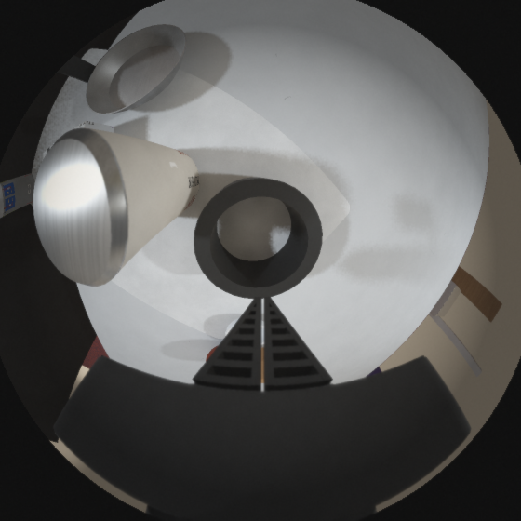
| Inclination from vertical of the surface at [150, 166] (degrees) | 0 |
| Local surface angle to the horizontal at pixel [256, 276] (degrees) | 90 |
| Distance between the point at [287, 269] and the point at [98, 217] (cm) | 14.3 |
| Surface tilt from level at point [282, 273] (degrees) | 90 |
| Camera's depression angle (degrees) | 60 |
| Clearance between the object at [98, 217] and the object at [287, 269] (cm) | 1.5 |
